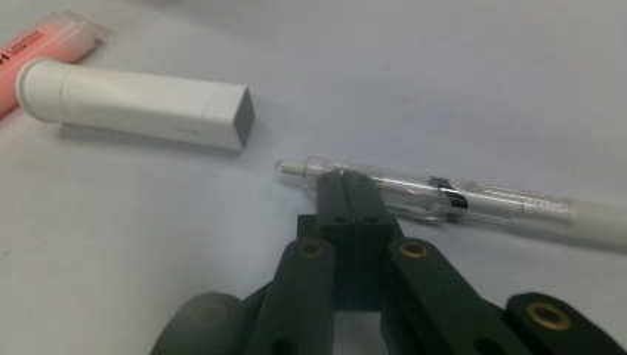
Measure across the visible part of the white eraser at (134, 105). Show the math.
True size ≈ 2.3 cm
Edge pixels: (130, 132), (139, 74)
Size in the image = √((139 - 130)² + (132 - 74)²) = 59 px
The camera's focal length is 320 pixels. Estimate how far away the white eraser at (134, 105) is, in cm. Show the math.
Distance from the camera = focal length × true size / size in the image = 320 × 2.3 / 59 = 12.5 cm
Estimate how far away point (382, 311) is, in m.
0.075
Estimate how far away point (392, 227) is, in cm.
7.4
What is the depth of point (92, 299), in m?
0.105
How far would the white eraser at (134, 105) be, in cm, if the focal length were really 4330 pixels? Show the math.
Distance from the camera = focal length × true size / size in the image = 4330 × 2.3 / 59 = 168.8 cm
